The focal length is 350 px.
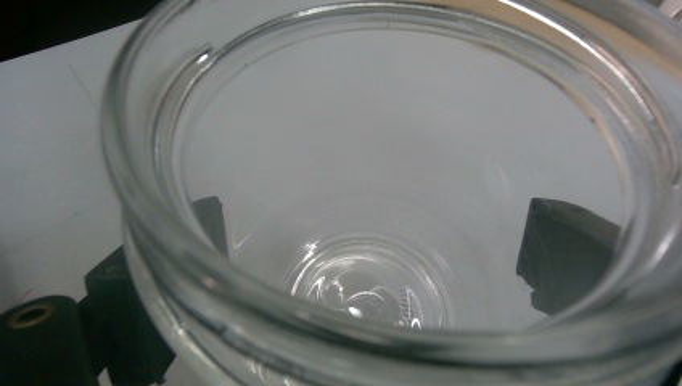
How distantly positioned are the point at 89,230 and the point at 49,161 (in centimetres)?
8.2

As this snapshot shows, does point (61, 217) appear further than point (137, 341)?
Yes

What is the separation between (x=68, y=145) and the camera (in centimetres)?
26.1

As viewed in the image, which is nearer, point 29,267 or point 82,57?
point 29,267

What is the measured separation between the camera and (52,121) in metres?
0.28

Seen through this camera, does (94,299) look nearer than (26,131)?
Yes

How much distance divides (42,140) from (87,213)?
0.10 meters

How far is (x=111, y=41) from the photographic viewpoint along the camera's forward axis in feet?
1.17

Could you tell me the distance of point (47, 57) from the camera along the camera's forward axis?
0.34 metres

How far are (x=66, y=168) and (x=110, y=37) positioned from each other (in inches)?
7.47

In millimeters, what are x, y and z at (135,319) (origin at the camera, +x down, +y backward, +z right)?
(22, -60, -36)

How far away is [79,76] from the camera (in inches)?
12.53

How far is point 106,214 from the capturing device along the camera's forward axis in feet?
0.72

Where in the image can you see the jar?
(386,200)

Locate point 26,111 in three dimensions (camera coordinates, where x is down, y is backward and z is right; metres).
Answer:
(-0.067, -0.288, -0.260)

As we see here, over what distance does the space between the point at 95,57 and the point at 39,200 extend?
7.11 inches

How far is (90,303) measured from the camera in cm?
5.9

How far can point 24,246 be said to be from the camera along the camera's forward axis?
0.21 meters
